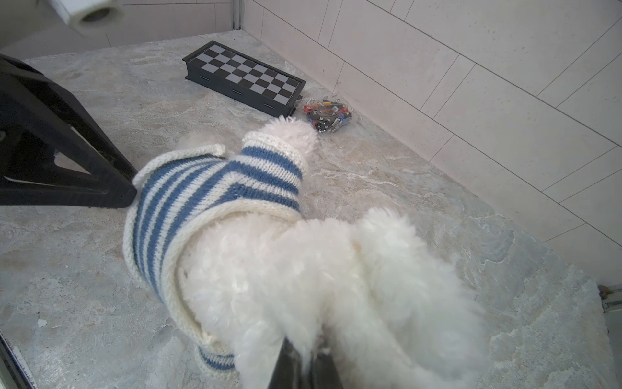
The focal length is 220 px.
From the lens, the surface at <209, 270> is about 11 cm away.
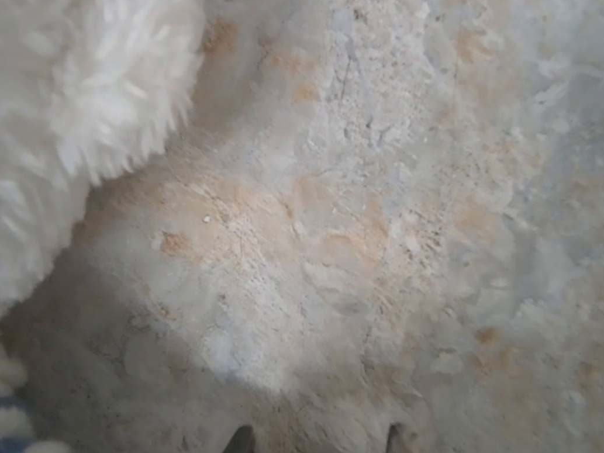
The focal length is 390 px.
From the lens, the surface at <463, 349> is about 11 cm away.
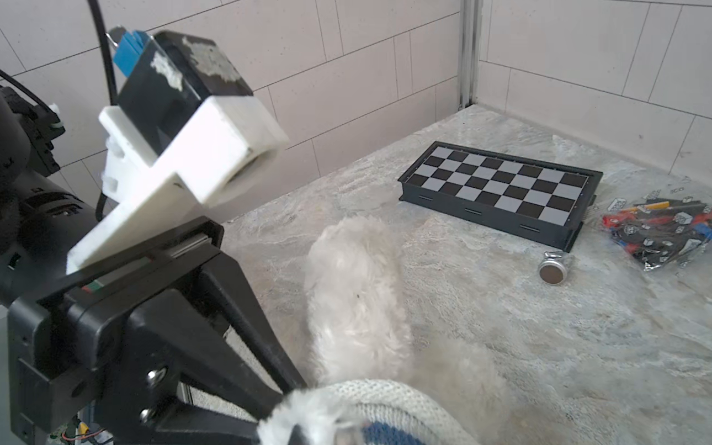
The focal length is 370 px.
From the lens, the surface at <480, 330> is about 44 cm away.
